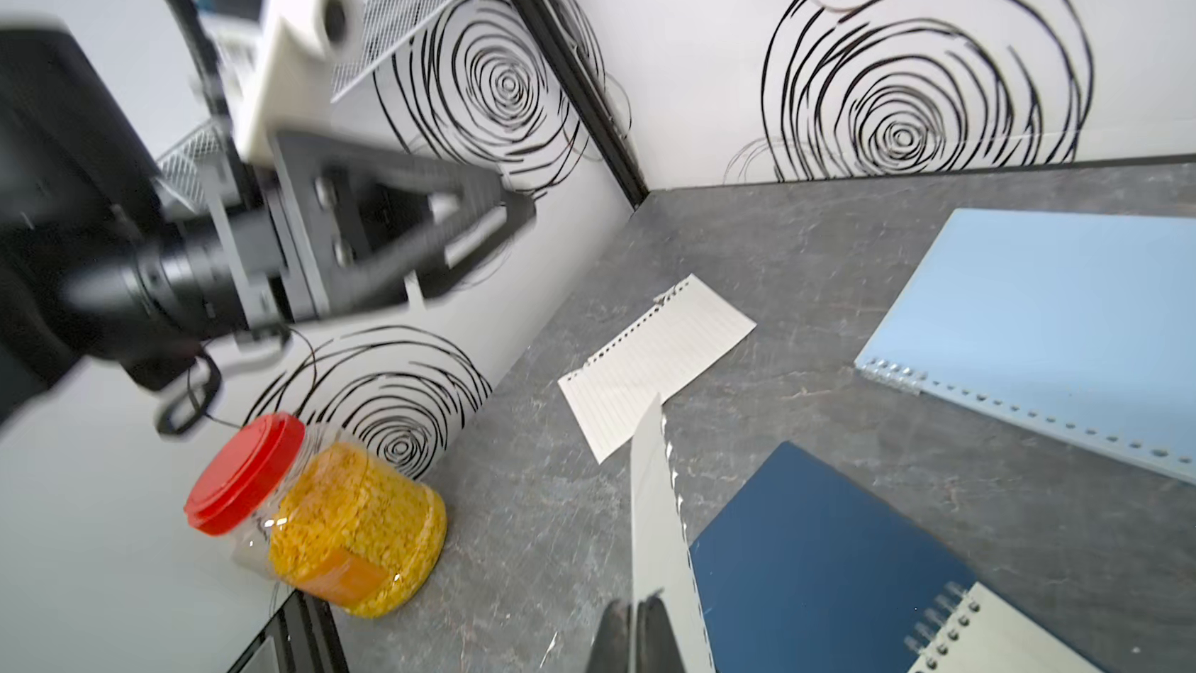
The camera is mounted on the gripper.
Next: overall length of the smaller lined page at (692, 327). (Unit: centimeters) About 20.6 cm, I think.
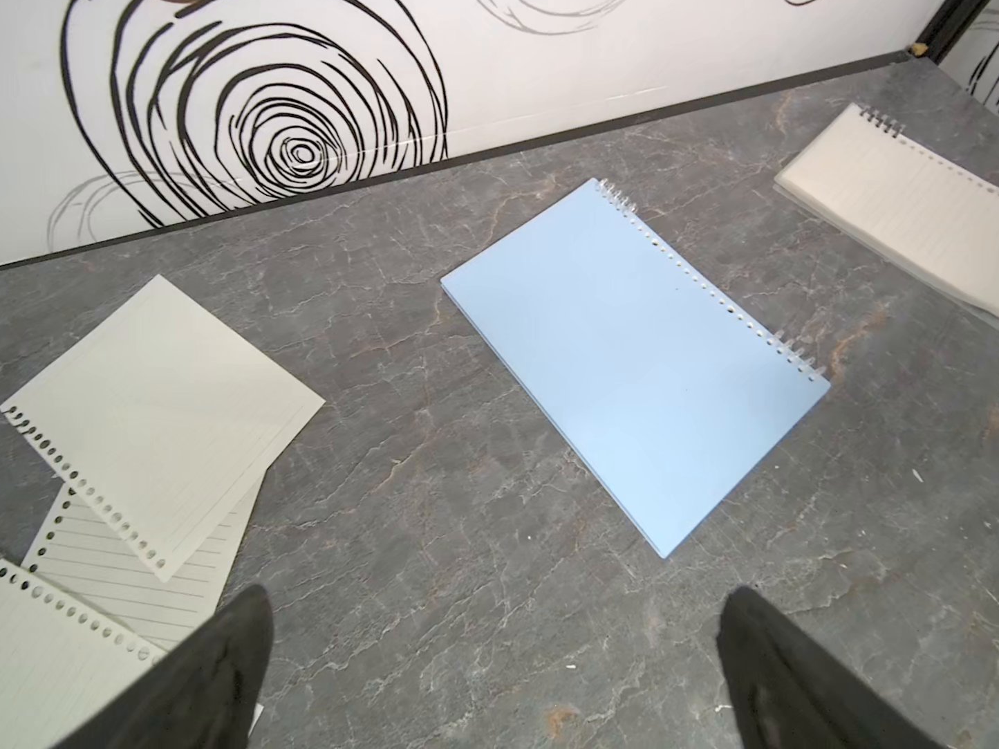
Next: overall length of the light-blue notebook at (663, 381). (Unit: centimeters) About 26.3 cm, I think.
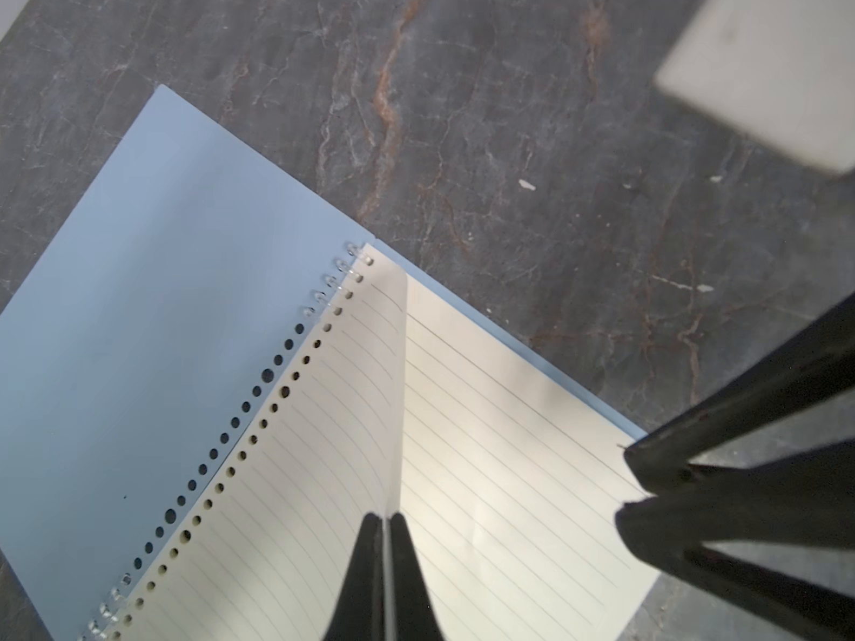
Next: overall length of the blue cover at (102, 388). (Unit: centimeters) About 26.4 cm, I think.
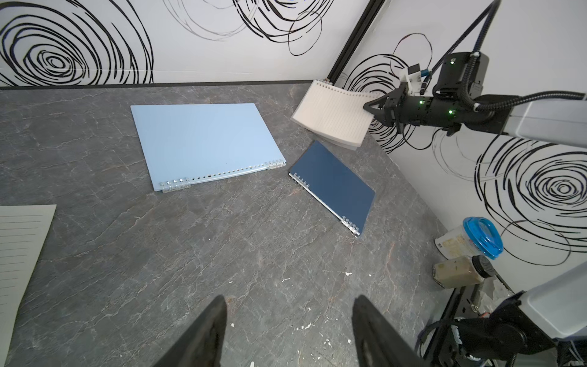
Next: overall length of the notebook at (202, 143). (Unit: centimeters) About 25.9 cm, I think.
